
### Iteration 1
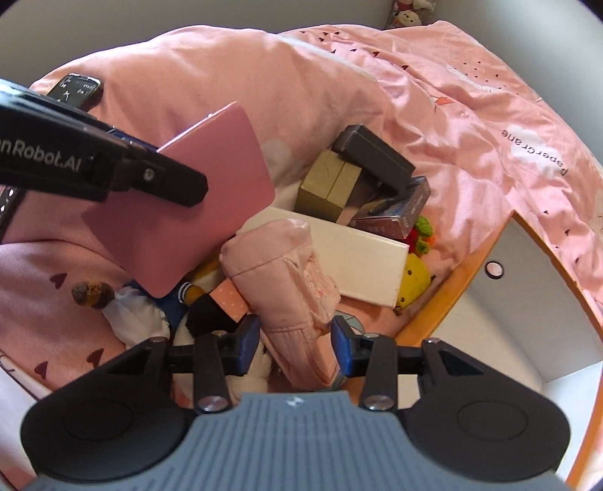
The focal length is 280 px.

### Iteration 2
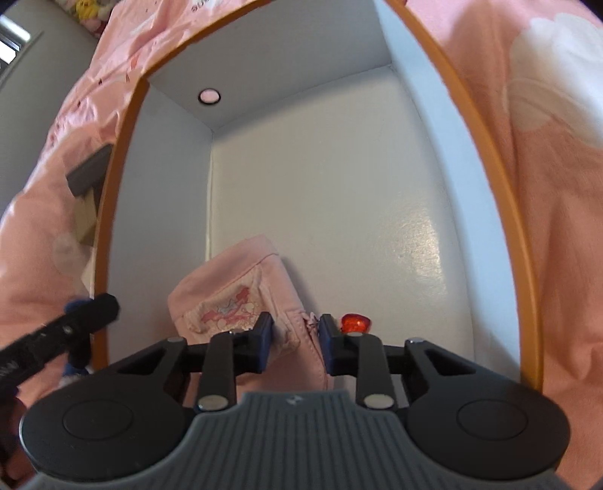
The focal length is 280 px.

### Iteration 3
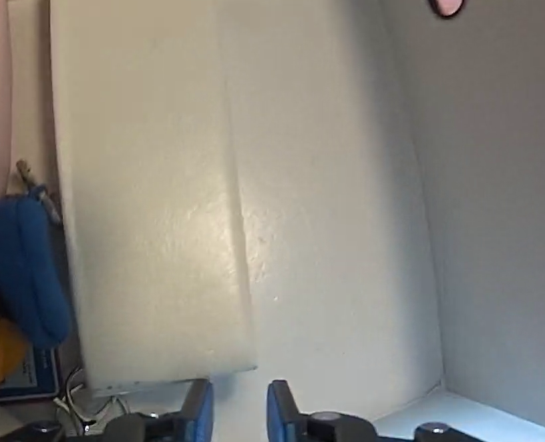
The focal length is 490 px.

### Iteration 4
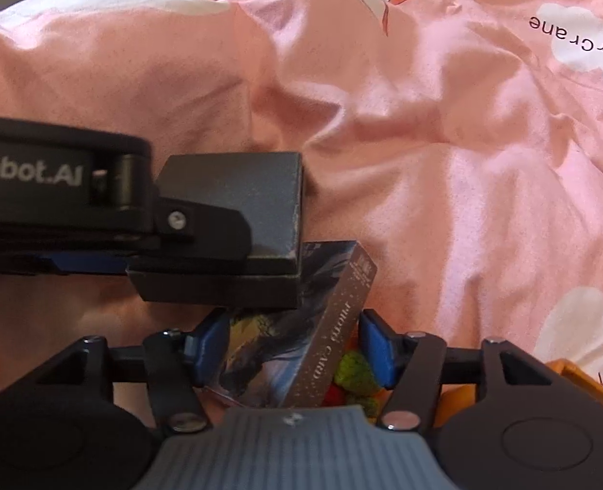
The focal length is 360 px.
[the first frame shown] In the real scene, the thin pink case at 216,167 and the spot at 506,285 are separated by two hundred ninety-three millimetres, point to point.
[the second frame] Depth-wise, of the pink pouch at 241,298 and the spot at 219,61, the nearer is the pink pouch at 241,298.
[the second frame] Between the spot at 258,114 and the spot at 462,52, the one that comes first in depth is the spot at 462,52.
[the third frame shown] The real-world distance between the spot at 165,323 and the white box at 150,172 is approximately forty-nine millimetres.
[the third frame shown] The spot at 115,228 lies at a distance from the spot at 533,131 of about one hundred forty-five millimetres.
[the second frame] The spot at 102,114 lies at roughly three hundred twenty millimetres from the camera.
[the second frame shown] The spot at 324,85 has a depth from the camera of two hundred forty millimetres.
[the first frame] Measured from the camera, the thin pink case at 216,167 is one hundred forty-three millimetres away.
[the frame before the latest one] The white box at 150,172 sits one hundred fifty-six millimetres from the camera.
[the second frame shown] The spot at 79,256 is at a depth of two hundred eighty-five millimetres.
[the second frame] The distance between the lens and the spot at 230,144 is two hundred seventy-six millimetres.
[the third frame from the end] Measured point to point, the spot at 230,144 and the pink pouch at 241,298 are one hundred ninety-one millimetres apart.
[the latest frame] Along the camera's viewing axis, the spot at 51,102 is one hundred thirty-three millimetres out.
